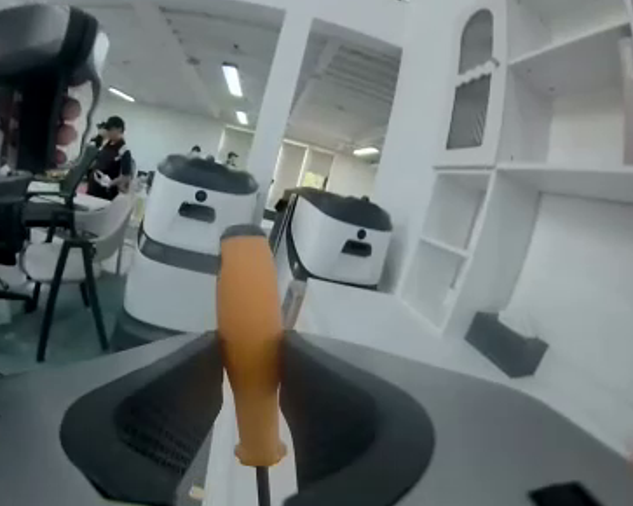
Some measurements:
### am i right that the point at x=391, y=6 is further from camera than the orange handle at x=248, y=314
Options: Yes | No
Yes

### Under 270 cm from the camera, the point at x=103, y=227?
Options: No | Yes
Yes

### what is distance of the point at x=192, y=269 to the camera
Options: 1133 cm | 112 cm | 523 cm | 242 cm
112 cm

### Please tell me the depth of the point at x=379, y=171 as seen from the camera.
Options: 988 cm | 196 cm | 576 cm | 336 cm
196 cm

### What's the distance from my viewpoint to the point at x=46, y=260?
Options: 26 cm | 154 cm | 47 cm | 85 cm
85 cm

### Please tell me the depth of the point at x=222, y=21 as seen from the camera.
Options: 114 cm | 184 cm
184 cm

